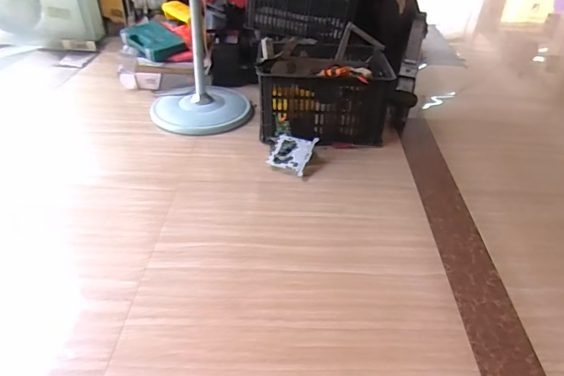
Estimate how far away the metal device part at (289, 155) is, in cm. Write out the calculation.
Edge pixels: (316, 137), (300, 177)
True span ≈ 15.4 cm
Span in pixels = √((316 − 300)² + (177 − 137)²) = 43 px
Focal length ≈ 420 px
Distance = focal length × true span / span in pixels = 420 × 15.4 / 43 = 150.4 cm
